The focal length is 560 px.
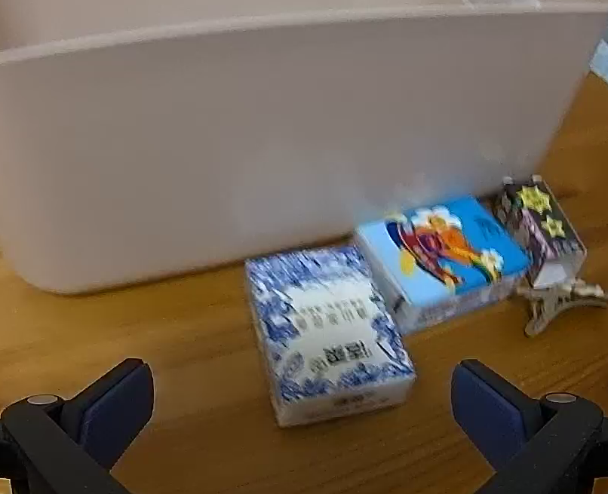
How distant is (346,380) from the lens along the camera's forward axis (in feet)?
0.61

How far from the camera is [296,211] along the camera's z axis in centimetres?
21.9

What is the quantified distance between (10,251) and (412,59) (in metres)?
0.16

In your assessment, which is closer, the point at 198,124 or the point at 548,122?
the point at 198,124

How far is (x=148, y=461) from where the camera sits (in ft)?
0.59

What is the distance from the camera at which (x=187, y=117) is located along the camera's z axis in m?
0.16

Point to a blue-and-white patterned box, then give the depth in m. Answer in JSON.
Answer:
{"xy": [327, 332], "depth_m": 0.198}

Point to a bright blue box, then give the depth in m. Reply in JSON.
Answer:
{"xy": [444, 259], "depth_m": 0.227}

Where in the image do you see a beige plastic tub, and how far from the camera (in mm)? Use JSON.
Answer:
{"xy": [244, 101], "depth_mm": 165}

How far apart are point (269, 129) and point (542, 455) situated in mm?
131

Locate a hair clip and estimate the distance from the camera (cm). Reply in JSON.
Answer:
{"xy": [540, 316], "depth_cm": 23.0}

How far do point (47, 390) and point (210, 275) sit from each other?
0.08 meters

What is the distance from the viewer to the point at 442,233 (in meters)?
0.24

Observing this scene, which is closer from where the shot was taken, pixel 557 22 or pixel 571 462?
pixel 571 462

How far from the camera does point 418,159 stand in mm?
220

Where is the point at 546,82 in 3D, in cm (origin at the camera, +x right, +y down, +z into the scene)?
(10.3, -6.9, 21.6)

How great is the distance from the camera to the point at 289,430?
0.637 ft

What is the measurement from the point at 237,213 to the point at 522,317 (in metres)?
0.13

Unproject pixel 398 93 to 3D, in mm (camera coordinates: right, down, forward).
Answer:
(32, -52, 186)

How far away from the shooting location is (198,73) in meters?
0.15

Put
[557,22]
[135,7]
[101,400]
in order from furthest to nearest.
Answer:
[135,7]
[557,22]
[101,400]
